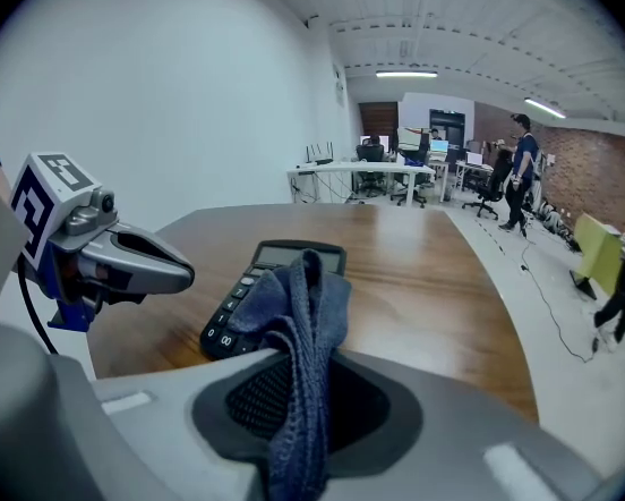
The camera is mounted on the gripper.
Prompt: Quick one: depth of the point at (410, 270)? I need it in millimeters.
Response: 201 mm, roughly.

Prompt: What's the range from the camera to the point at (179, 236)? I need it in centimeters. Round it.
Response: Roughly 45 cm.

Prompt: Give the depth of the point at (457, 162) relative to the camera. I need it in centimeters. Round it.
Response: The depth is 250 cm.

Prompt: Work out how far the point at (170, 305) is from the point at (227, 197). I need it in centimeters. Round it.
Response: Straight line: 92 cm.

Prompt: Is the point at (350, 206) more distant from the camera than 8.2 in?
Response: yes

